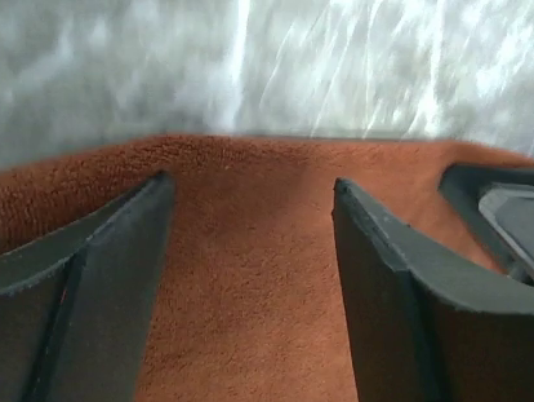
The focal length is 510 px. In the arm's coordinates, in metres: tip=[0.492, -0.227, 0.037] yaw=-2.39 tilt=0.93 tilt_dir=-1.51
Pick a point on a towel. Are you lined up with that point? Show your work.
Towel: pixel (248, 349)
Going straight down, the gripper lands at: (215, 173)
Offset right in the picture ≈ 0.016 m
Offset up in the picture ≈ -0.074 m
Picture right, in the arm's axes = (cos(yaw), sin(yaw)) = (cos(-2.39), sin(-2.39)) = (-0.731, -0.683)
Picture up, in the arm's axes = (-sin(yaw), cos(yaw)) = (0.683, -0.731)
Move = offset right × picture right + offset up × picture up = 0.016 × (-0.731, -0.683) + (-0.074) × (0.683, -0.731) = (-0.062, 0.043) m
Goal = tip + move = (0.492, -0.227) + (-0.062, 0.043) = (0.430, -0.184) m
Distance to move = √((-0.062)² + 0.043²) = 0.075 m
Lined up (within 0.02 m)? 0.075 ≥ 0.02, so no
